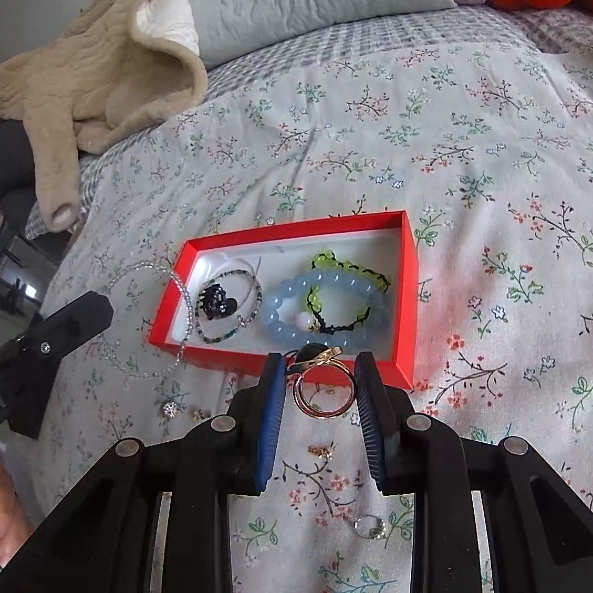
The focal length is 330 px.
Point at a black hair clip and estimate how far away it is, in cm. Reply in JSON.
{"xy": [218, 303], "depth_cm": 21.7}
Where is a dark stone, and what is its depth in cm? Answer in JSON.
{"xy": [309, 353], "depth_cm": 12.8}
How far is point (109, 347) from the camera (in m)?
0.299
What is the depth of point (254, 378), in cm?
22.6
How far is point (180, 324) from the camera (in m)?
0.230
